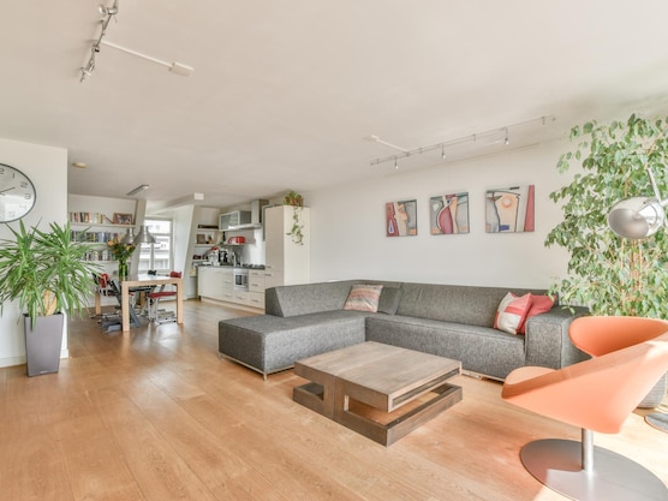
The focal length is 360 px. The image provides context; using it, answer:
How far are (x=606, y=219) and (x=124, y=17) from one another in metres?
3.23

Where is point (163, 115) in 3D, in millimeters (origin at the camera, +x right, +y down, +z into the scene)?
(-1418, -1120, 2911)

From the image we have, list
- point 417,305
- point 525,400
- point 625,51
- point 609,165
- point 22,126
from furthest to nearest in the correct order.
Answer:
point 417,305 → point 22,126 → point 609,165 → point 625,51 → point 525,400

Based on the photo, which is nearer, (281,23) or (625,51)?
(281,23)

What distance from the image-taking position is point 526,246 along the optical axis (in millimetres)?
3924

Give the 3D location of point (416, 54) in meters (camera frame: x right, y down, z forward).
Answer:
(0.48, -1.14, 2.09)

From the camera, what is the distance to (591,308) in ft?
8.84

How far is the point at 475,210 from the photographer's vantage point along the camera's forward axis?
434 centimetres

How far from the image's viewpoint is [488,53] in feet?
6.84

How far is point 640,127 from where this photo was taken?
2493 mm

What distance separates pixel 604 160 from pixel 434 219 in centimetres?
220

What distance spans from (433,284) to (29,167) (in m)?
4.61

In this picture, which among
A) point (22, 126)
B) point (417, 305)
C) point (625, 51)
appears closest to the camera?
point (625, 51)

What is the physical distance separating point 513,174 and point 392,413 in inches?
116

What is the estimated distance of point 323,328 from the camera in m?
3.60

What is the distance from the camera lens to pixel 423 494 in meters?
1.68

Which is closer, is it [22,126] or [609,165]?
[609,165]

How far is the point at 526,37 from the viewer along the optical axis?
6.38 ft

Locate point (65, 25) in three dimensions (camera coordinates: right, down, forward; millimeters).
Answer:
(-1357, -1134, 1748)

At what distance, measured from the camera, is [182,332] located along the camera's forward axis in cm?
502

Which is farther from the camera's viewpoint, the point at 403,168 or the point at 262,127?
the point at 403,168

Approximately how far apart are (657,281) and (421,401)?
1.77 m

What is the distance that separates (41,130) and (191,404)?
281cm
